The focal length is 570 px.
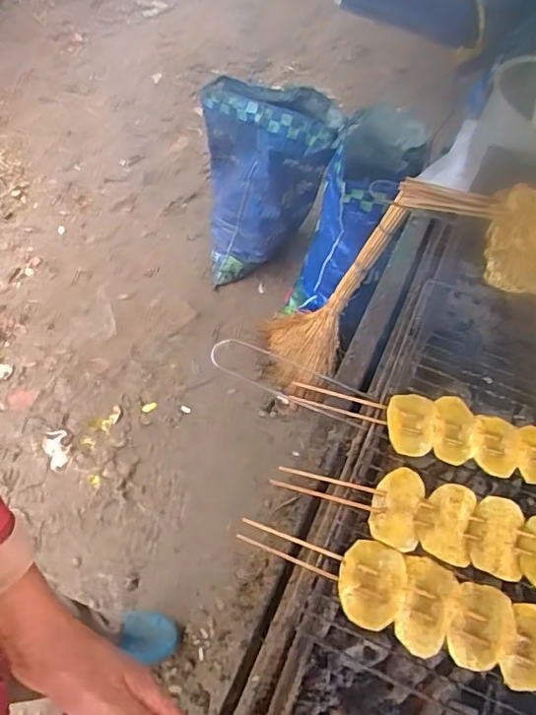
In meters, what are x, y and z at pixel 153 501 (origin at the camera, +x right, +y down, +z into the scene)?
(-0.249, 0.314, 1.228)

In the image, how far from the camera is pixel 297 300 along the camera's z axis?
4.693 feet

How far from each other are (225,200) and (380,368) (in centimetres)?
76.0

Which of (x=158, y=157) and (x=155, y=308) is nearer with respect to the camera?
(x=155, y=308)

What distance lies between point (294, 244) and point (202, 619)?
0.909 meters

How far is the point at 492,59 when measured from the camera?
102.2 cm

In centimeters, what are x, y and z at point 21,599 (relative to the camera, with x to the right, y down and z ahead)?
(-15.5, 15.2, 35.6)

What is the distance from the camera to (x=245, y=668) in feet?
2.106

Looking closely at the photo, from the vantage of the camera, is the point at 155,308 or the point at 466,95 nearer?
the point at 466,95

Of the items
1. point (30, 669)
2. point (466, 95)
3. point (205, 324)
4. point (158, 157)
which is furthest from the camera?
point (158, 157)

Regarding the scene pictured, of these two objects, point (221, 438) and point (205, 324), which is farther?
point (205, 324)

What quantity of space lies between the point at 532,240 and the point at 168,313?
1029mm

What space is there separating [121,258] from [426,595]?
53.13 inches

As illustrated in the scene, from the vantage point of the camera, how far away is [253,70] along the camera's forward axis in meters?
1.955

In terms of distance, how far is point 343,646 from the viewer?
46.7 centimetres

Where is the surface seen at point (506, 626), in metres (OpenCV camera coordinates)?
(0.173, 0.195, 0.410)

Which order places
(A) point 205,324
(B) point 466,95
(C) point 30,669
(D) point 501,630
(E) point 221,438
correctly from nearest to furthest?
(C) point 30,669 → (D) point 501,630 → (B) point 466,95 → (E) point 221,438 → (A) point 205,324

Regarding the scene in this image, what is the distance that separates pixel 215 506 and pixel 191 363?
36.9cm

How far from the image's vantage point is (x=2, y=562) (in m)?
0.353

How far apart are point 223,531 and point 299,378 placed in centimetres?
40.3

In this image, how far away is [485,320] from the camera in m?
0.721

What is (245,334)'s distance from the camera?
1.422 metres

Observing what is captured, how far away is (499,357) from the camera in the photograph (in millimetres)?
728
